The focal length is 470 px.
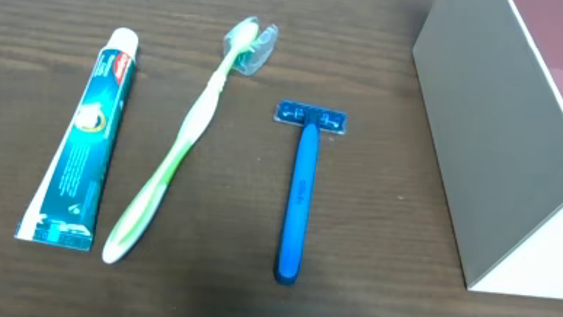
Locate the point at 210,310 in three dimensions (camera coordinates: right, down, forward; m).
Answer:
(-0.032, 0.068, 0.206)

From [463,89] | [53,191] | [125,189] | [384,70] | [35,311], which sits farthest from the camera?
[384,70]

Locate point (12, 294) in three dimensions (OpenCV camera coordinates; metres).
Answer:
(-0.119, 0.060, 0.196)

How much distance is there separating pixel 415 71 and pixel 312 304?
19.5 cm

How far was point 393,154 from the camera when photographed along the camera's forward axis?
0.287 metres

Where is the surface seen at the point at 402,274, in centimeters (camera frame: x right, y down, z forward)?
(5.9, 5.8, 23.5)

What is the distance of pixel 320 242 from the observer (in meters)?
0.239

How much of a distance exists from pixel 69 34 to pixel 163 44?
0.063 metres

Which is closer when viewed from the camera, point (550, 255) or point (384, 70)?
point (550, 255)

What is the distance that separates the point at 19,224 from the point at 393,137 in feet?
0.702

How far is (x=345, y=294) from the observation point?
22.3 centimetres

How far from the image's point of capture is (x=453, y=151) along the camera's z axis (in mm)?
273

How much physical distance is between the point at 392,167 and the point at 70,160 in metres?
0.176

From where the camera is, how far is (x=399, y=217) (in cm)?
25.8

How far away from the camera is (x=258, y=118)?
0.288 m

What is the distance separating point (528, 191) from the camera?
19.9cm

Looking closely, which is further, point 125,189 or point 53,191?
point 125,189

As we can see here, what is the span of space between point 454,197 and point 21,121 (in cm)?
24.5

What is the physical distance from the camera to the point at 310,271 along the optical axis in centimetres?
22.8

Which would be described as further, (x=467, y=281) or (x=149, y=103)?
(x=149, y=103)

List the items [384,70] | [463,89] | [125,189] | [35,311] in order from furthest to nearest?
[384,70] → [463,89] → [125,189] → [35,311]

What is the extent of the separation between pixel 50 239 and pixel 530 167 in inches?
8.32

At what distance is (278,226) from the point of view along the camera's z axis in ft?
0.791
